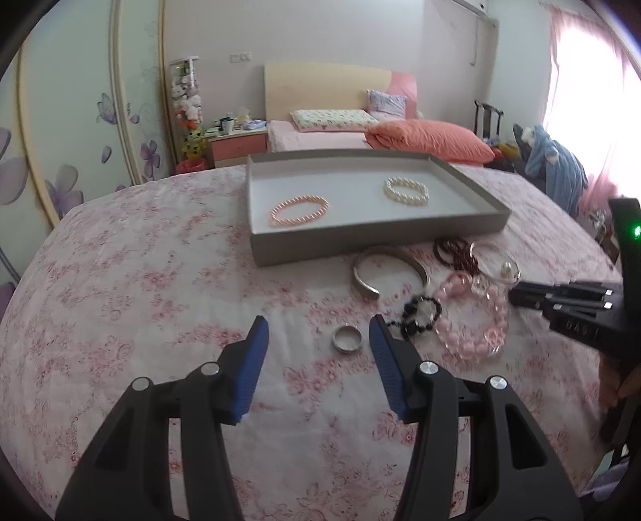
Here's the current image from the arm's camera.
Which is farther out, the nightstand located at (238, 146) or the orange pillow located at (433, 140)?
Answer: nightstand
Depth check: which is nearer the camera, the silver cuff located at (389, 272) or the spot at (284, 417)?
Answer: spot at (284, 417)
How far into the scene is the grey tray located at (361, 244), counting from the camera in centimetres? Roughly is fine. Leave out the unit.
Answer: 22
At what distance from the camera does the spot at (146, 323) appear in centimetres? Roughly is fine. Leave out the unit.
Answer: 16
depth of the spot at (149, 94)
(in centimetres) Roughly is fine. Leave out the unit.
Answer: 114
